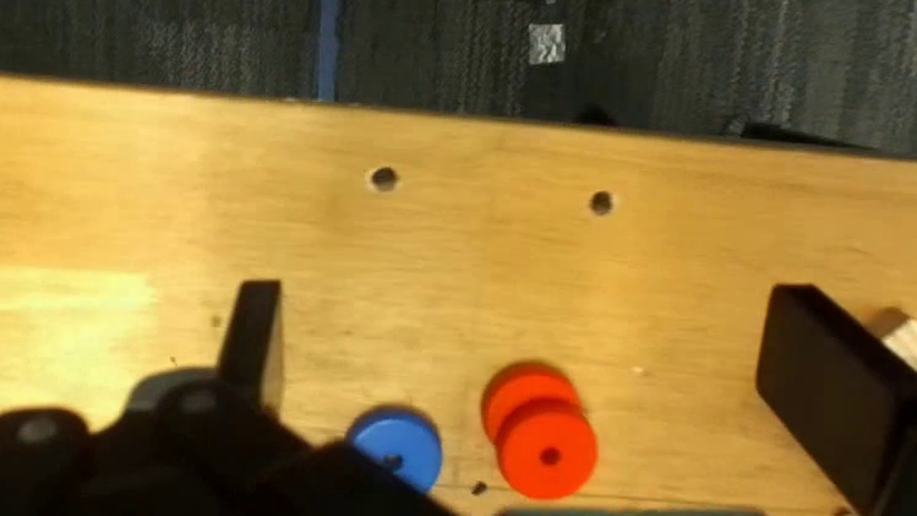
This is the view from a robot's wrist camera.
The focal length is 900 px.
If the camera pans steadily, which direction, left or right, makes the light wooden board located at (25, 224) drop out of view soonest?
right
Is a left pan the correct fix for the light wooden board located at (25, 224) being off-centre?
yes
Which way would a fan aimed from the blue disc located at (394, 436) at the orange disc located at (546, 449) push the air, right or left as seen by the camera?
right
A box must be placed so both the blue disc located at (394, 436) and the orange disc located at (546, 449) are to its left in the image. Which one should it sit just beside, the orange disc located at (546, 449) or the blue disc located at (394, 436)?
the orange disc
